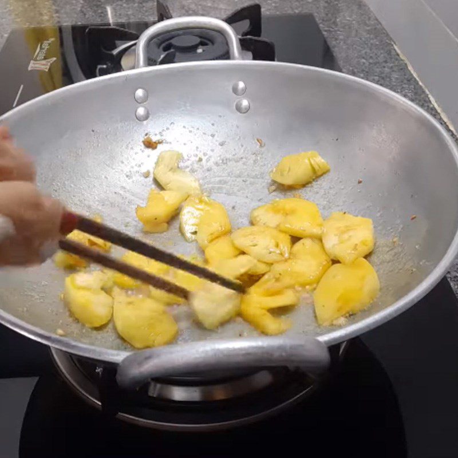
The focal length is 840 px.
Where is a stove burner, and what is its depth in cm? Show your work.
Pixel: (188, 396)
Edge pixels: (71, 387), (310, 394)
Size in pixels = sqrt((310 - 71)^2 + (394 - 387)^2) = 239 px
True size: about 17.7 cm
Distance from the camera = focal length * true size / size in pixels = 840 * 17.7 / 239 = 62.2 cm
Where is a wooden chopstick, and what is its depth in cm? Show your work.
Pixel: (153, 251)
Edge pixels: (74, 215), (244, 289)
Size in pixels = sqrt((244 - 74)^2 + (289 - 215)^2) = 185 px
True size: about 14.4 cm
Distance from the camera = focal length * true size / size in pixels = 840 * 14.4 / 185 = 65.4 cm
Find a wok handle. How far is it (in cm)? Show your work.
Pixel: (222, 357)
Edge pixels: (118, 367), (327, 350)
Size in pixels = sqrt((327 - 118)^2 + (367 - 350)^2) = 210 px
True size: about 12.9 cm
Distance from the camera = focal length * true size / size in pixels = 840 * 12.9 / 210 = 51.6 cm
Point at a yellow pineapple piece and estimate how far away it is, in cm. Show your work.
Pixel: (295, 269)
Edge pixels: (255, 293), (324, 251)
Size in pixels = sqrt((324 - 255)^2 + (293 - 251)^2) = 81 px
True size: about 7.0 cm
Distance from the camera = focal length * true size / size in pixels = 840 * 7.0 / 81 = 72.6 cm
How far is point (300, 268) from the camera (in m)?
0.73
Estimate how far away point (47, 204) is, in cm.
58.7
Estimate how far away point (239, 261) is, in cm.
72.9
